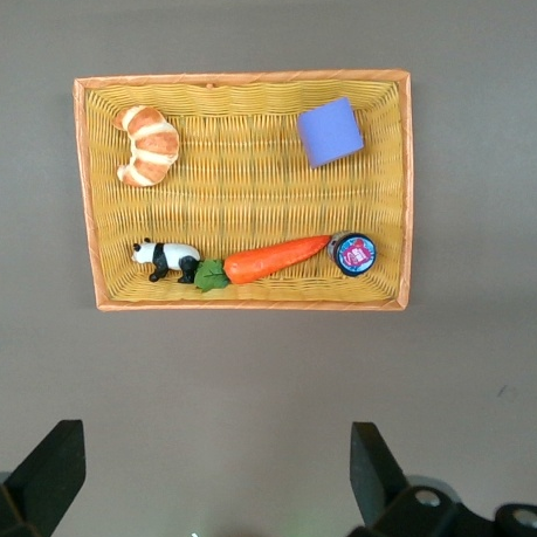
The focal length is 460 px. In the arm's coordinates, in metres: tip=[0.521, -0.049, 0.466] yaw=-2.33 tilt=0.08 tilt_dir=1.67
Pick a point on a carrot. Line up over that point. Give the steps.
Carrot: pixel (250, 266)
Going straight down, the gripper lands at: (255, 276)
Gap right in the picture ≈ -0.005 m
Gap up in the picture ≈ 0.013 m
Picture right, in the arm's axes = (cos(yaw), sin(yaw)) = (cos(-2.33), sin(-2.33)) = (-0.688, -0.725)
Picture up, in the arm's axes = (-sin(yaw), cos(yaw)) = (0.725, -0.688)
Move = gap right × picture right + gap up × picture up = -0.005 × (-0.688, -0.725) + 0.013 × (0.725, -0.688) = (0.013, -0.005) m
Target = tip + move = (0.521, -0.049) + (0.013, -0.005) = (0.534, -0.054) m
Distance to move = √(0.013² + (-0.005)²) = 0.014 m
Lined up already (within 0.02 m)? 0.014 < 0.02, so yes
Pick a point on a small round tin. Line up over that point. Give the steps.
Small round tin: pixel (352, 249)
Going straight down, the gripper lands at: (255, 276)
Gap right in the picture ≈ 0.116 m
Gap up in the picture ≈ 0.038 m
Picture right, in the arm's axes = (cos(yaw), sin(yaw)) = (cos(-2.33), sin(-2.33)) = (-0.688, -0.725)
Picture up, in the arm's axes = (-sin(yaw), cos(yaw)) = (0.725, -0.688)
Move = gap right × picture right + gap up × picture up = 0.116 × (-0.688, -0.725) + 0.038 × (0.725, -0.688) = (-0.052, -0.110) m
Target = tip + move = (0.521, -0.049) + (-0.052, -0.110) = (0.469, -0.159) m
Distance to move = √((-0.052)² + (-0.110)²) = 0.122 m
Lined up already (within 0.02 m)? 0.122 ≥ 0.02, so no
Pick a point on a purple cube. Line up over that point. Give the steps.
Purple cube: pixel (329, 129)
Going straight down, the gripper lands at: (255, 276)
Gap right in the picture ≈ 0.089 m
Gap up in the picture ≈ 0.177 m
Picture right, in the arm's axes = (cos(yaw), sin(yaw)) = (cos(-2.33), sin(-2.33)) = (-0.688, -0.725)
Picture up, in the arm's axes = (-sin(yaw), cos(yaw)) = (0.725, -0.688)
Move = gap right × picture right + gap up × picture up = 0.089 × (-0.688, -0.725) + 0.177 × (0.725, -0.688) = (0.067, -0.186) m
Target = tip + move = (0.521, -0.049) + (0.067, -0.186) = (0.588, -0.235) m
Distance to move = √(0.067² + (-0.186)²) = 0.198 m
Lined up already (within 0.02 m)? 0.198 ≥ 0.02, so no
